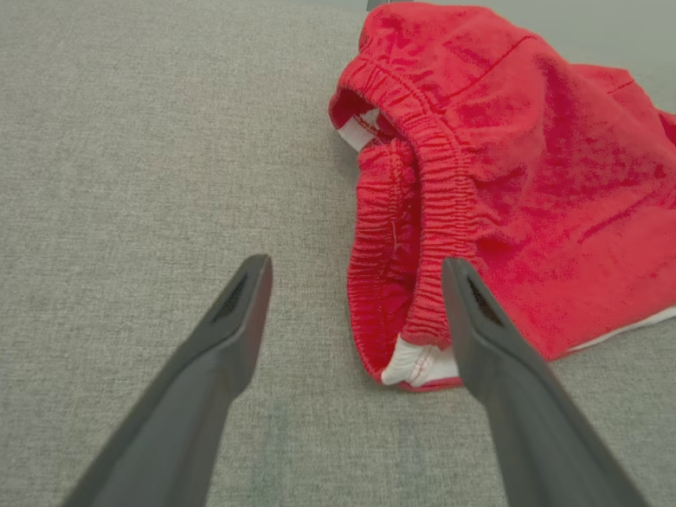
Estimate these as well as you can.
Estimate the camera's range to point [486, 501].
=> 158mm
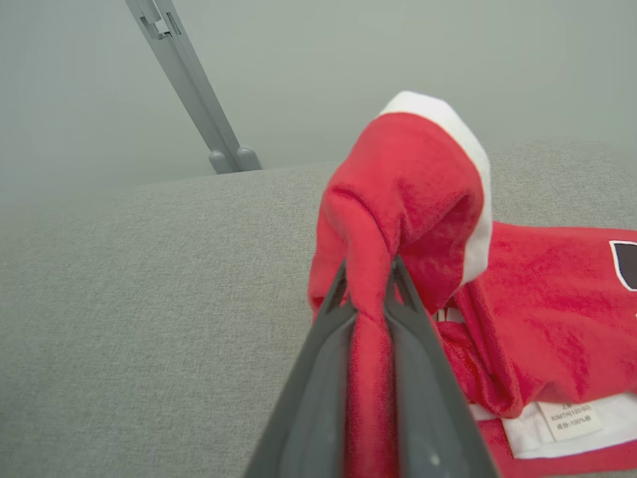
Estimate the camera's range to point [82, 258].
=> 378mm
